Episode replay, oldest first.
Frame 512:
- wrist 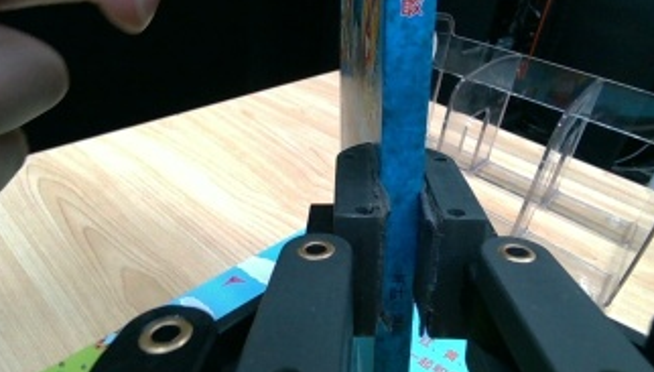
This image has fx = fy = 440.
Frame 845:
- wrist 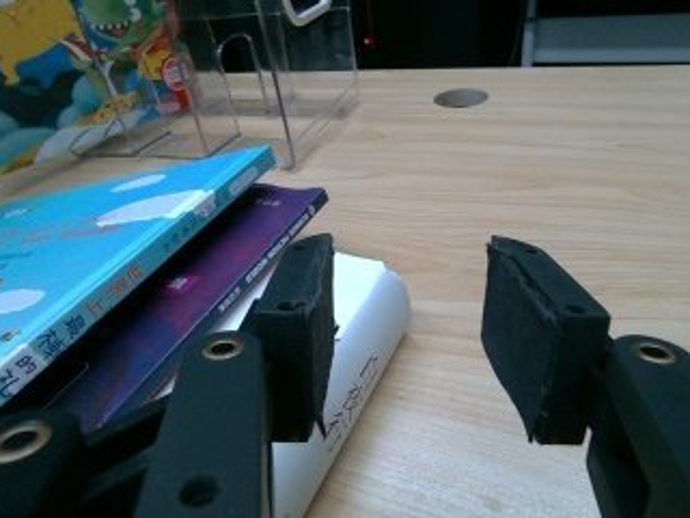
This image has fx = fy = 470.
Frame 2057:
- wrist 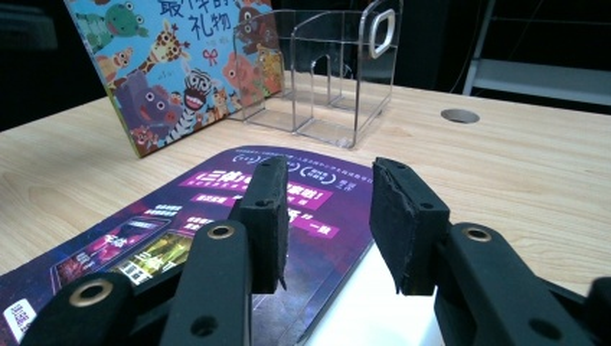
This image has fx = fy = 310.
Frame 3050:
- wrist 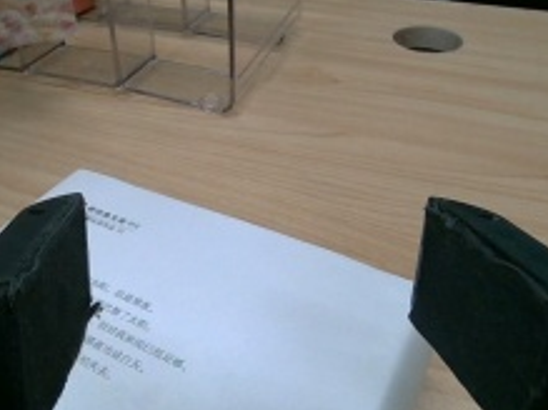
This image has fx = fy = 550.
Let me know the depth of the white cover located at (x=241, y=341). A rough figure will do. Approx. 16 cm
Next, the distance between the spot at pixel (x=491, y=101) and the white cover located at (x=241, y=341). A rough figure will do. Approx. 26 cm
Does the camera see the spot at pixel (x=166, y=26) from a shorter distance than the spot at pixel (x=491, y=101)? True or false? False
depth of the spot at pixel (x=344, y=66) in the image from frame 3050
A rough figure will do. Approx. 39 cm
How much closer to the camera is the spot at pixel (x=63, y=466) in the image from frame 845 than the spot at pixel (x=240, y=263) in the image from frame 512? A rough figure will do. 28 cm
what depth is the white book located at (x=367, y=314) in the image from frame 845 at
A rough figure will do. Approx. 18 cm
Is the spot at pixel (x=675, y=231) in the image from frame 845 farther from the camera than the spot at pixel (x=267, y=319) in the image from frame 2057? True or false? True
